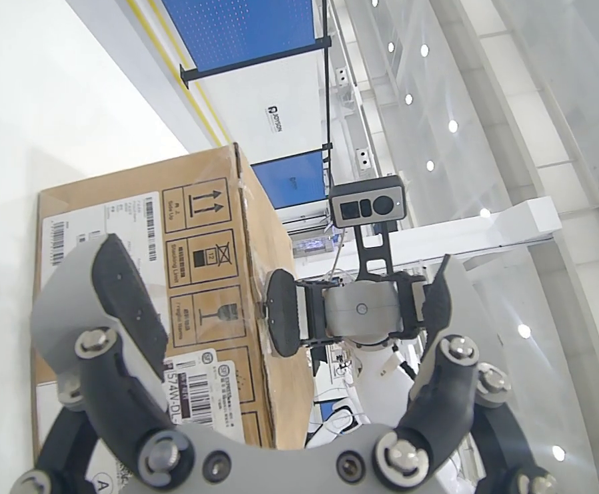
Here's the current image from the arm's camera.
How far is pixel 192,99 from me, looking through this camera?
243.4 cm
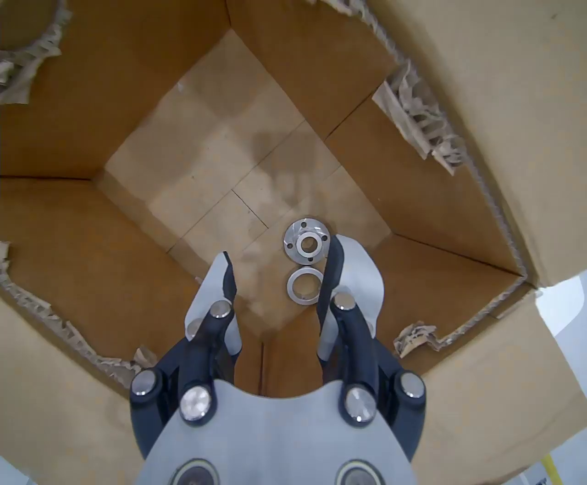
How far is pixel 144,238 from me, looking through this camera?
24.8 cm
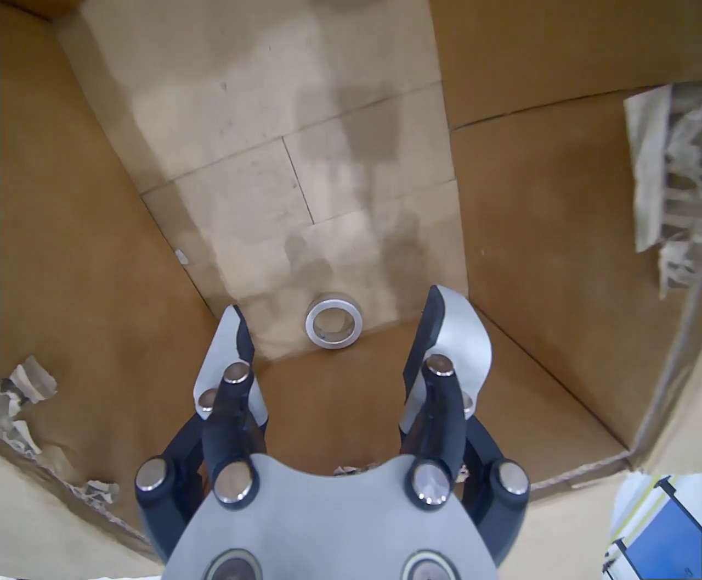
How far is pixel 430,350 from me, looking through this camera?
8.8 cm
